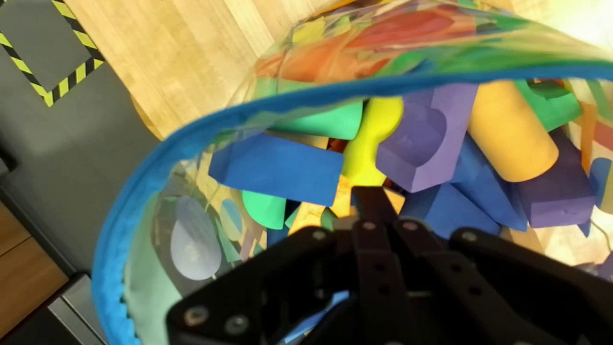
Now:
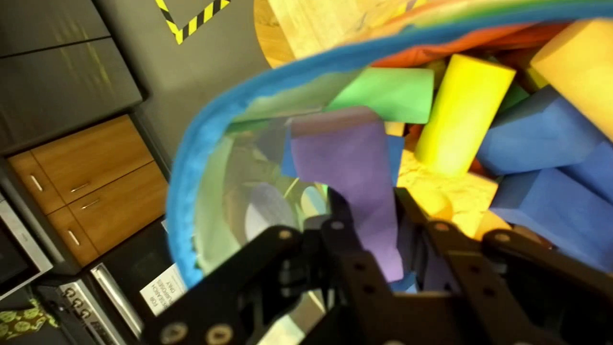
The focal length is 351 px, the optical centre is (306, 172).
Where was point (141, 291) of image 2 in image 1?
out of view
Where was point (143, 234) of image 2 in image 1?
[29, 323]
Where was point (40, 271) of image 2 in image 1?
out of view
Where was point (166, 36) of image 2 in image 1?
[32, 99]
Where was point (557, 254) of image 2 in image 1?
on the gripper
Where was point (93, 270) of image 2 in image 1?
out of view
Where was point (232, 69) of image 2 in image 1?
[114, 128]
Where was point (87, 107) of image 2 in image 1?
out of view
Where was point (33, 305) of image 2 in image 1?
out of view
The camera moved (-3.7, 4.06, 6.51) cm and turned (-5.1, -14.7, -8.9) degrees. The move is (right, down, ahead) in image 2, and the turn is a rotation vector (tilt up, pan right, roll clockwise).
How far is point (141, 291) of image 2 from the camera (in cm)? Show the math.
Same point in image 1: out of view, so can't triangulate
Depth ~ 222.4 cm
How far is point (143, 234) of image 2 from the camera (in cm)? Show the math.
Same point in image 1: (29, 323)
Lens distortion: small
With the camera's turn undone = (29, 323) rotated by (5.1, 14.7, 8.9) degrees = (144, 238)
Disparity in y = 238 - 234 = 4 px, too small to triangulate
Depth ~ 228.5 cm
